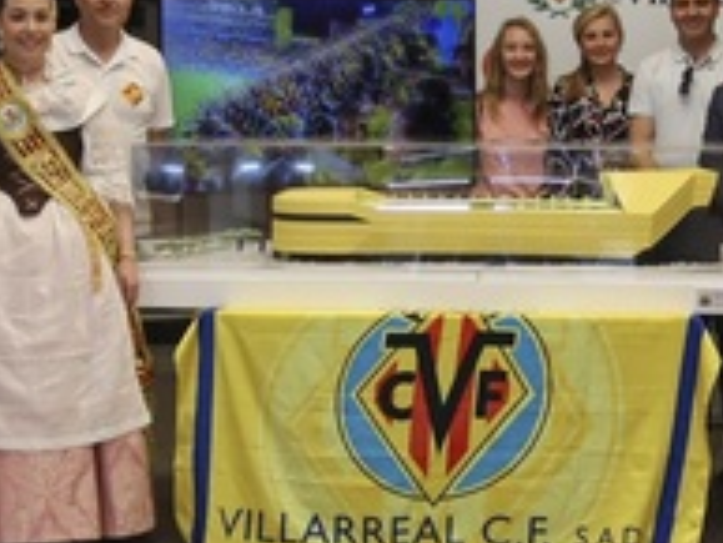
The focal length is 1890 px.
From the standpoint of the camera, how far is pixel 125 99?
5.57 metres

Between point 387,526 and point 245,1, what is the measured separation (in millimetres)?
2648

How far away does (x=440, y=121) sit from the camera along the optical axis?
7.09m

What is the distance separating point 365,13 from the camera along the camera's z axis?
7.20 m

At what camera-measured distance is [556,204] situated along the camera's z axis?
17.3 feet

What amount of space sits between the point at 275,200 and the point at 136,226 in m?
0.42

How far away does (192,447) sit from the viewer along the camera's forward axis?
5.18 meters

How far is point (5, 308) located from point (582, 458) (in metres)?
1.59

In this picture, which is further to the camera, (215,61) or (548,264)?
(215,61)

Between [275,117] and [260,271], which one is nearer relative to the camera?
[260,271]

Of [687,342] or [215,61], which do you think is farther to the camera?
[215,61]

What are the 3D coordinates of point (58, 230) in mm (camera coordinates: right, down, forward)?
(-803, -110, 5057)

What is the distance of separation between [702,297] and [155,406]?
336 cm

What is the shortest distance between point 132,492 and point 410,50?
259 cm

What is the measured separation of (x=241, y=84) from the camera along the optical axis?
7098 mm

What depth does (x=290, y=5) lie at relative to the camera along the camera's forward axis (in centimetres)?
714

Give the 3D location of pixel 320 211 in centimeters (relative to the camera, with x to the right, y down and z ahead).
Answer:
(-11, -17, 525)

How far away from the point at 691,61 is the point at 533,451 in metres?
2.11

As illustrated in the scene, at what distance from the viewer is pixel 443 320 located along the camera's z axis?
5047 millimetres

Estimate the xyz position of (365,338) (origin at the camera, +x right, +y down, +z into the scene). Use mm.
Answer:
(12, 181, 5073)

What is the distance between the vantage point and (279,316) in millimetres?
5086
